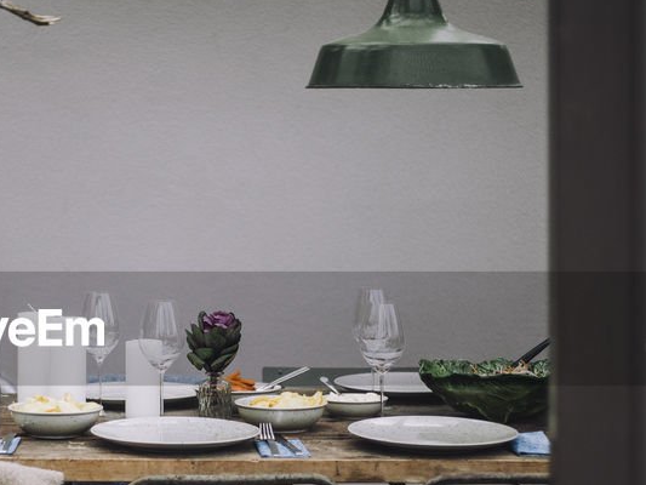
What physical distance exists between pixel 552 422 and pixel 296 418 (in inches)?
63.9

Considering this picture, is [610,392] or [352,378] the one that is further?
[352,378]

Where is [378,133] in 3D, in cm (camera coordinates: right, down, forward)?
(19, -38, 482)

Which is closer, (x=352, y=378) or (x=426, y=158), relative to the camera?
(x=352, y=378)

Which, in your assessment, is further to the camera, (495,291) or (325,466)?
(495,291)

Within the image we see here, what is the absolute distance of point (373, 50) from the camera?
2.89 m

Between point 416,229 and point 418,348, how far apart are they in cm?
42

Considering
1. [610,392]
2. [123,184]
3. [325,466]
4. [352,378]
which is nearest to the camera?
[610,392]

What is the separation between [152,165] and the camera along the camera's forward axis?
4.73m

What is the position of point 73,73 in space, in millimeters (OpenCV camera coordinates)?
(-877, -598, 4664)

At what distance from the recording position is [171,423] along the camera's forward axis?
276 cm

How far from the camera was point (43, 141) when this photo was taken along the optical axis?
15.3ft

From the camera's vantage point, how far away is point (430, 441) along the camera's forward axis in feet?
8.67

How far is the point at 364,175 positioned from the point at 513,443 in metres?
2.19

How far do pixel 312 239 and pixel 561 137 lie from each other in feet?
11.6

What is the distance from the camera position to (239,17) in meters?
4.75

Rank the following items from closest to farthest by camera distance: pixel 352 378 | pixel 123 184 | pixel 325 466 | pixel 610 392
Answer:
pixel 610 392, pixel 325 466, pixel 352 378, pixel 123 184

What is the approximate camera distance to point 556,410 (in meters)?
1.27

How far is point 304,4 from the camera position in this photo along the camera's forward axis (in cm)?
475

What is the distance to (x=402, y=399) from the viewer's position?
3.27m

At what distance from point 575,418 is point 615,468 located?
0.20ft

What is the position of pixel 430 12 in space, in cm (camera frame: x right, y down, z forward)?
(23, -50, 299)

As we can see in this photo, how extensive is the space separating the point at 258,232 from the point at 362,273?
40 centimetres
